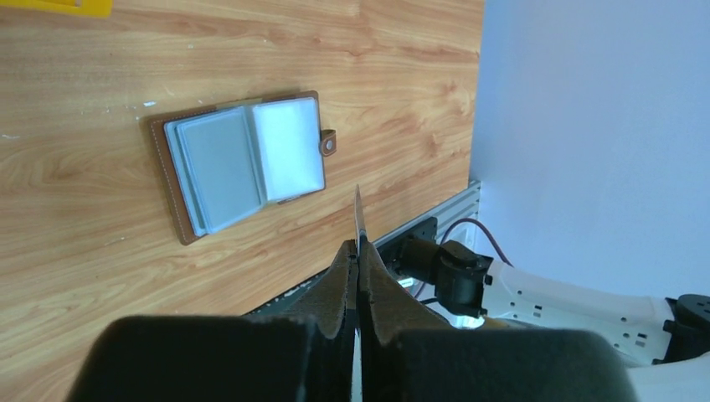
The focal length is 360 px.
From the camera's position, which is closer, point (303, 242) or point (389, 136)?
point (303, 242)

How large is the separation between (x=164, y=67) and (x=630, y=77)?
2.179ft

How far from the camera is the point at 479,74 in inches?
28.51

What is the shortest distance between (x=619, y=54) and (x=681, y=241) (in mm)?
327

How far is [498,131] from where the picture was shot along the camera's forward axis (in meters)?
0.737

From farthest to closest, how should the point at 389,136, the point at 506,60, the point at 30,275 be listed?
1. the point at 506,60
2. the point at 389,136
3. the point at 30,275

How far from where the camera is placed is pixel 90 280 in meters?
0.253

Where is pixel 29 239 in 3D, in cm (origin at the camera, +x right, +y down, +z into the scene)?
(-20.6, 2.1, 22.2)

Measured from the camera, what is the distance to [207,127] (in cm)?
28.2

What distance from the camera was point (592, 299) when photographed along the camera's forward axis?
422mm

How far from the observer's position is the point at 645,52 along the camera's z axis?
1.823ft

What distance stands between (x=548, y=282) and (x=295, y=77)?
0.387 metres

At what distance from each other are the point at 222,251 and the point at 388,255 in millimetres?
277

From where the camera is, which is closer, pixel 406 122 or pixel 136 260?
pixel 136 260

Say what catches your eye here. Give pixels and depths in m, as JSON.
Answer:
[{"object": "brown card holder", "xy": [243, 164], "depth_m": 0.314}]

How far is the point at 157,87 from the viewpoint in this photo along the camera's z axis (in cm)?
26.0

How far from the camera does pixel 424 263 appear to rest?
0.538 m

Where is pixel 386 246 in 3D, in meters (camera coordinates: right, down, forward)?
(0.037, 0.063, 0.543)
